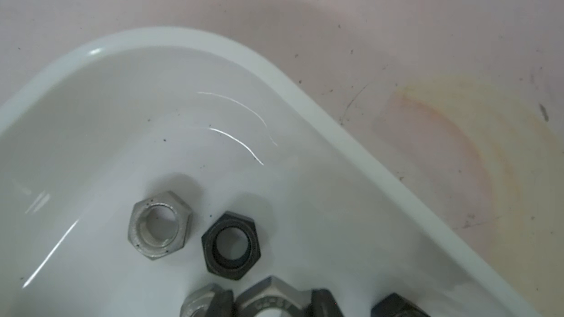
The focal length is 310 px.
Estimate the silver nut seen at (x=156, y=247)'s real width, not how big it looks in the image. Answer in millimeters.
27 mm.
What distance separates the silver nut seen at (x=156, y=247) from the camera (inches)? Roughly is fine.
5 in.
